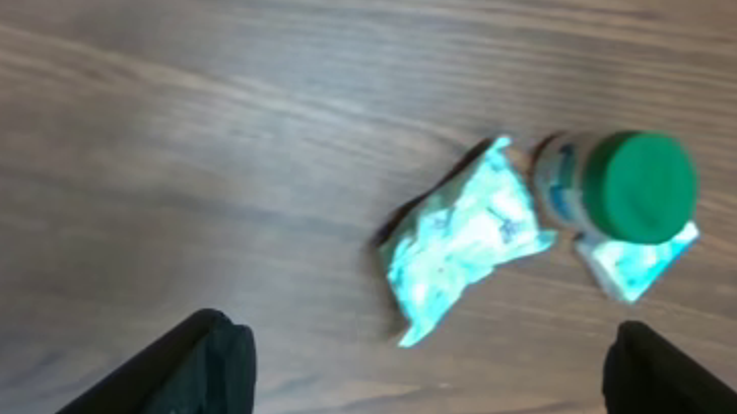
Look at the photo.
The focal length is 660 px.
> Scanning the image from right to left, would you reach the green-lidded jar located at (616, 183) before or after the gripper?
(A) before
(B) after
A
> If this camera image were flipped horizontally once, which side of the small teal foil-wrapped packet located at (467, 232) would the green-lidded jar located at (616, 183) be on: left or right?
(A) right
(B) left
B
